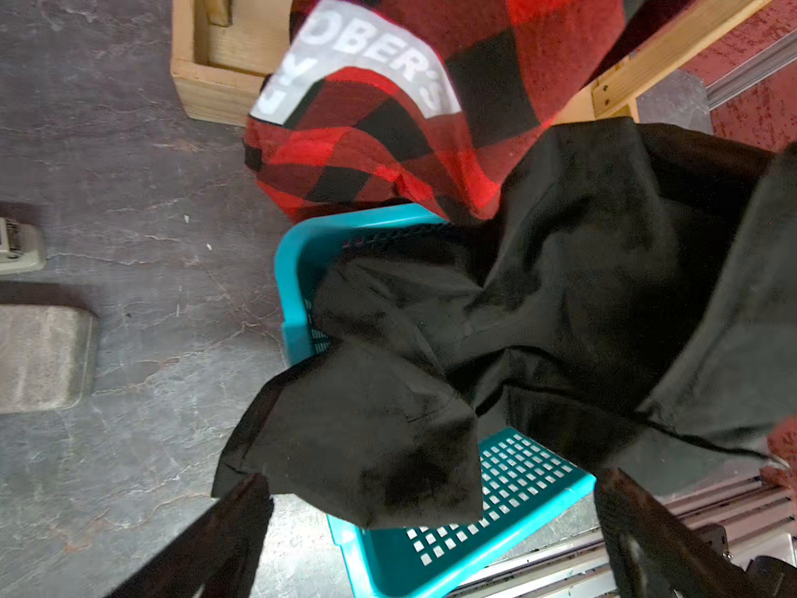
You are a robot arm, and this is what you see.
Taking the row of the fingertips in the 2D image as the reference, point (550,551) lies below it.
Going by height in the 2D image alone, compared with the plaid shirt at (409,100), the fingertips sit lower.
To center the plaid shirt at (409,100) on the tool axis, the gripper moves 1.2 centimetres left and 9.4 centimetres up.
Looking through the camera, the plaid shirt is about 16.8 centimetres away.
